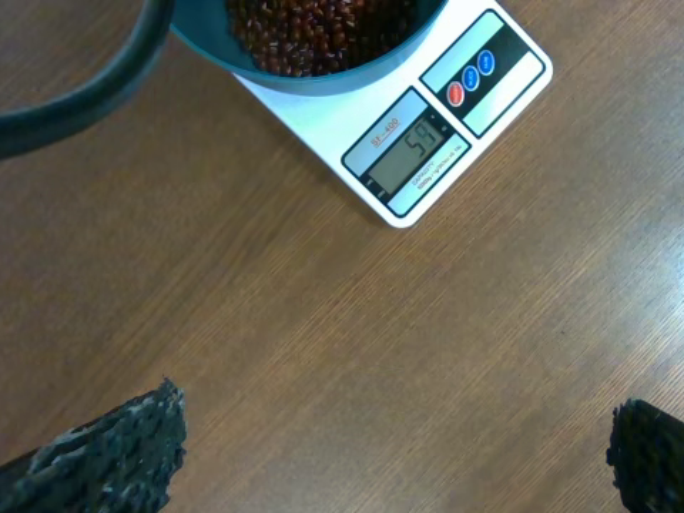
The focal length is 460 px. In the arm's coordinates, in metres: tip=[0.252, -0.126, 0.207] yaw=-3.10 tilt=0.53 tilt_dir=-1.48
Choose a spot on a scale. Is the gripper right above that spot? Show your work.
Scale: at (399, 133)
Spot straight below the gripper: (412, 330)
Gap right in the picture ≈ -0.010 m
Gap up in the picture ≈ 0.129 m
Picture right, in the arm's axes = (cos(yaw), sin(yaw)) = (cos(-3.10), sin(-3.10)) = (-0.999, -0.042)
Picture up, in the arm's axes = (-sin(yaw), cos(yaw)) = (0.042, -0.999)
Move = gap right * picture right + gap up * picture up = -0.010 * (-0.999, -0.042) + 0.129 * (0.042, -0.999) = (0.015, -0.128) m
New position = tip + move = (0.252, -0.126) + (0.015, -0.128) = (0.267, -0.254) m
Distance to move = sqrt(0.015^2 + (-0.128)^2) = 0.129 m
Lined up (within 0.02 m)? 0.129 >= 0.02, so no
